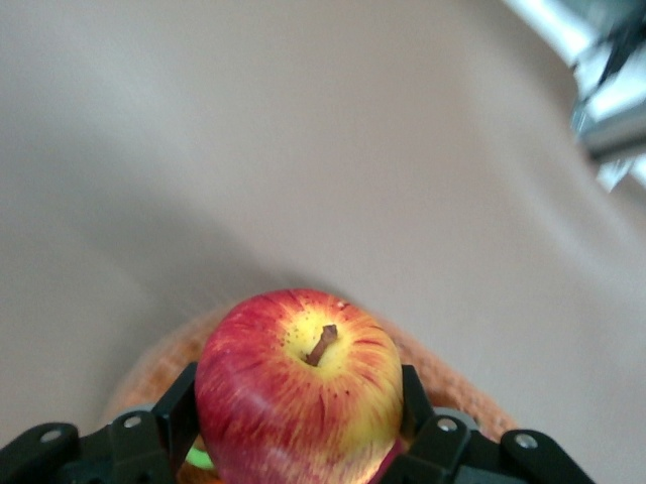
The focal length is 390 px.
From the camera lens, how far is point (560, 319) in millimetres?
350

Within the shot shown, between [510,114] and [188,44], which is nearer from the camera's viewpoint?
[188,44]

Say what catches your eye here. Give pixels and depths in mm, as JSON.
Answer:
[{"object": "apple", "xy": [300, 389], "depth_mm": 112}]

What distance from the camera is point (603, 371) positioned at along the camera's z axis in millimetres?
354

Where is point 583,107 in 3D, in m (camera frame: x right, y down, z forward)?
(0.229, -0.123, 0.344)

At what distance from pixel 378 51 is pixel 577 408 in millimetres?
364

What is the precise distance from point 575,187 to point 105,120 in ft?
1.335

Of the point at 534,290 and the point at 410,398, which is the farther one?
the point at 534,290

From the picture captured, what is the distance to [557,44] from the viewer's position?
13.85 inches

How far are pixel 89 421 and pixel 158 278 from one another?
0.384ft

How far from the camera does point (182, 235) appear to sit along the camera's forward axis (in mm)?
307

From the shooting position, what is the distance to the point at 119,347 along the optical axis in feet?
0.970

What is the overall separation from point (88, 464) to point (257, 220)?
0.228m

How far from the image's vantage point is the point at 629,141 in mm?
301

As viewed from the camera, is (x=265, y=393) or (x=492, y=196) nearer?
(x=265, y=393)

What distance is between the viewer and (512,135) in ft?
1.149

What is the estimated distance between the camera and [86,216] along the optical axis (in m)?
0.297

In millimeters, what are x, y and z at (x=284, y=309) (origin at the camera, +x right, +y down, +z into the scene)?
(-14, 21, 134)
